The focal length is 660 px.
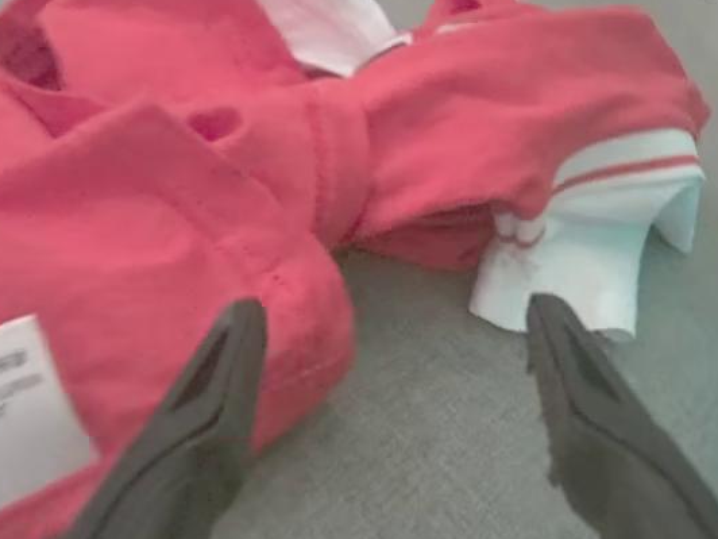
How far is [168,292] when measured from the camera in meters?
0.141

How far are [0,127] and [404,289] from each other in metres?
0.125

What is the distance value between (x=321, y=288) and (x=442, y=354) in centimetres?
7.0

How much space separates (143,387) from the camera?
0.443 ft

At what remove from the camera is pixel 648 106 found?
0.702 ft

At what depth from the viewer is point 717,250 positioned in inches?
11.66

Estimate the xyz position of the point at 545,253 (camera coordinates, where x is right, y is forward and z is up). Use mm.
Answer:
(60, 209, 5)

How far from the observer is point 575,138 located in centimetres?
20.0

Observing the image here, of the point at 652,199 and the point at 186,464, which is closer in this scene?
the point at 186,464

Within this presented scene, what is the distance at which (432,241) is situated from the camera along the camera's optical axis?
0.729 feet

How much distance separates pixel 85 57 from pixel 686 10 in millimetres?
831

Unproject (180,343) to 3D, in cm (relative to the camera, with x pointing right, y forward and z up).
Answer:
(-3.7, 13.9, -1.5)

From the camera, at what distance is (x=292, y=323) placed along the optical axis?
0.142 m

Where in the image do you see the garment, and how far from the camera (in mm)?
[150, 191], 148 mm

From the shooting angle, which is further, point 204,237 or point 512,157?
point 512,157

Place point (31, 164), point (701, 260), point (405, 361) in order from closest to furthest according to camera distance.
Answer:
point (31, 164) → point (405, 361) → point (701, 260)

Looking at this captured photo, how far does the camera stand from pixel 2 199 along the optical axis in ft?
0.472

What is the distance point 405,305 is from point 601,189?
0.240ft
